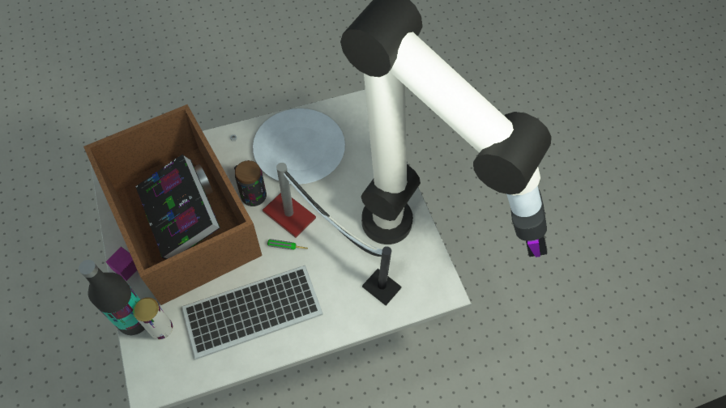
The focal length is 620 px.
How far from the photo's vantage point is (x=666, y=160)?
257.0 cm

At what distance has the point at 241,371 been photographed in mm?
1385

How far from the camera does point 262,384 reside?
2.08 m

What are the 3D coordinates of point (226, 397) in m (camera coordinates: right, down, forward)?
(-0.451, 0.638, 2.058)

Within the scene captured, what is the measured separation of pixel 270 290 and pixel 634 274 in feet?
4.90

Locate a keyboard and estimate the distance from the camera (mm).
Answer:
[250,312], 1435 mm

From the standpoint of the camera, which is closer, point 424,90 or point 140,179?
point 424,90

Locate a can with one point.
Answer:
(152, 318)

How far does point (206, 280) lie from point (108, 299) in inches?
10.42

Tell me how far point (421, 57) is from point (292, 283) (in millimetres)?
677

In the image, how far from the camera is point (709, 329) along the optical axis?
221.6 cm

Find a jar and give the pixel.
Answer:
(250, 183)

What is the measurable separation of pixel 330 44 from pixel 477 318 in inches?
55.48

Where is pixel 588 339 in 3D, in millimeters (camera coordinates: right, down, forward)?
(792, 476, 2187)

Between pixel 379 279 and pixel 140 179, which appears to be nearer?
pixel 379 279

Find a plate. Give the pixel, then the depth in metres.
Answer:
(299, 145), 1.682 metres

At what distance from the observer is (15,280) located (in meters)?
2.24

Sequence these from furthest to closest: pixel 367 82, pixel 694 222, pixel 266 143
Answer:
pixel 694 222 > pixel 266 143 > pixel 367 82

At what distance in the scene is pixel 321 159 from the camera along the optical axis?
5.450 ft

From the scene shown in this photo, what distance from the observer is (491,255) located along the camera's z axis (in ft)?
7.67

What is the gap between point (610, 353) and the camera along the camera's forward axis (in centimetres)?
216.5
